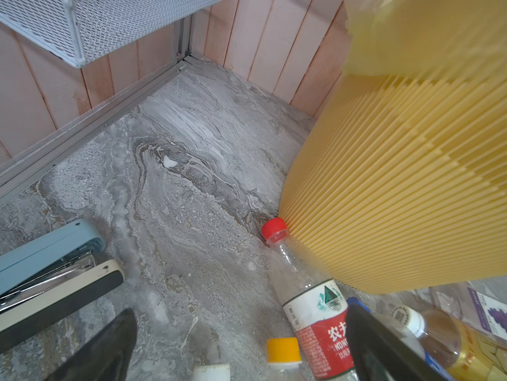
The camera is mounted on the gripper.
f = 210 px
Sweeping a ruler's edge top-to-bottom across the picture, which object does it meet first, the blue stapler near <18, 274> or the yellow cap near <284, 349>?
The blue stapler.
Which way should I push the blue stapler near <18, 274> to get it closer to the yellow cap near <284, 349>: right or left, from the camera's view?
Right.
Would the blue stapler near <18, 274> have a bigger row number than the yellow cap near <284, 349> in an image array where row 0 is the top?
No.
In the camera view, does sliding the yellow cap near <284, 349> toward the blue stapler near <18, 274> mean moving it left or right?
Left.
